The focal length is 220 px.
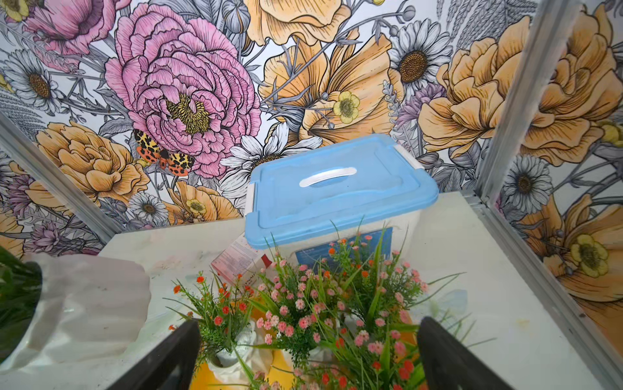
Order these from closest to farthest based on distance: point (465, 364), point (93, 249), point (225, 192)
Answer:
1. point (465, 364)
2. point (225, 192)
3. point (93, 249)

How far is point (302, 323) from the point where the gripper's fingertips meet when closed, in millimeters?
168

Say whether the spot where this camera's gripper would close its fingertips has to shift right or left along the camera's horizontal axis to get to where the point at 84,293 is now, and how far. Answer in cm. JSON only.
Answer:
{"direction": "left", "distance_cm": 18.7}

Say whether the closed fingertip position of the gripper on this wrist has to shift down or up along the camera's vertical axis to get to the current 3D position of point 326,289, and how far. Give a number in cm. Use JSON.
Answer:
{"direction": "down", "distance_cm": 5.4}

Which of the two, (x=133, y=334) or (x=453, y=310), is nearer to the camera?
(x=133, y=334)

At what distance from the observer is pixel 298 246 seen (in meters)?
0.38

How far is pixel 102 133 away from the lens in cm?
58.2

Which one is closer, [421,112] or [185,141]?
[421,112]

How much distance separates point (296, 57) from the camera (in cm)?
45.4

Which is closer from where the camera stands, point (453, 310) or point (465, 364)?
point (465, 364)

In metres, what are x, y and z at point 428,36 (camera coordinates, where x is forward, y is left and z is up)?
(0.417, -0.236, 0.299)

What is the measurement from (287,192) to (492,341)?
40.0cm

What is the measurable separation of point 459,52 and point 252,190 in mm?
481

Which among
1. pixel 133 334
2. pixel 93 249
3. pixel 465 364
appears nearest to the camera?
pixel 465 364

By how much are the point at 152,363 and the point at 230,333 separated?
277 mm

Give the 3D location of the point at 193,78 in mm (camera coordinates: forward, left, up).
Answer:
(489, 251, 263)

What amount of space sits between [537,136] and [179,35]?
2.423 ft

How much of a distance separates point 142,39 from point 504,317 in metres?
0.83

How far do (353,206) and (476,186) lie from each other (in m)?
0.46

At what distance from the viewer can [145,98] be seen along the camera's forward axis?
523mm

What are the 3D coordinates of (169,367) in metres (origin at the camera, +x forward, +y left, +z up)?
(0.074, 0.046, -0.051)

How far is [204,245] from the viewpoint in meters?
0.61

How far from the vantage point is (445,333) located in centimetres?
8.1

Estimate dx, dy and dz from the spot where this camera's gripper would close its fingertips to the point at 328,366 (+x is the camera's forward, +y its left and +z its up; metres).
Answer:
(0.154, -0.025, -0.123)

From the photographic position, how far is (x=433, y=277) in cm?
42.9

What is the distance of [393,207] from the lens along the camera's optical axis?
34.1cm

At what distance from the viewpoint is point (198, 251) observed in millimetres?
597
